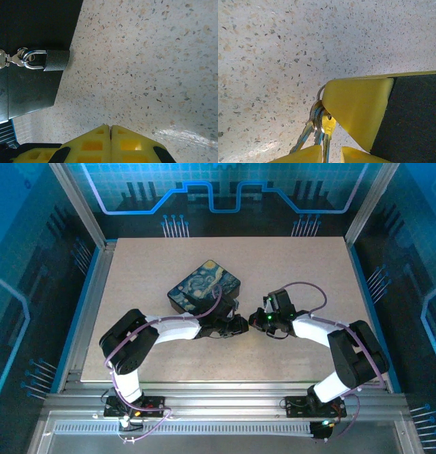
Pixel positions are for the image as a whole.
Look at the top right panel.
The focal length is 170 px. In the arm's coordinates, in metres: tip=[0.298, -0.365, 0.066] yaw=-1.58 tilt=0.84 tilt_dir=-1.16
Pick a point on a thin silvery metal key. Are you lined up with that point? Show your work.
Thin silvery metal key: pixel (326, 147)
Spot straight below the gripper: (283, 129)
Error right in the picture ≈ 0.005 m
Error up in the picture ≈ 0.000 m
Picture right, in the arm's axes = (cos(yaw), sin(yaw)) = (cos(-1.58), sin(-1.58)) = (-0.009, -1.000)
Picture up, in the arm's axes = (-sin(yaw), cos(yaw)) = (1.000, -0.009)
Move = error right × picture right + error up × picture up = 0.005 × (-0.009, -1.000) + 0.000 × (1.000, -0.009) = (0.000, -0.005) m
Goal = tip + move = (0.298, -0.365) + (0.000, -0.005) = (0.298, -0.370) m
Length of the move = √(0.000² + (-0.005)²) = 0.005 m
Lined up (within 0.02 m)? 0.005 < 0.02, so yes
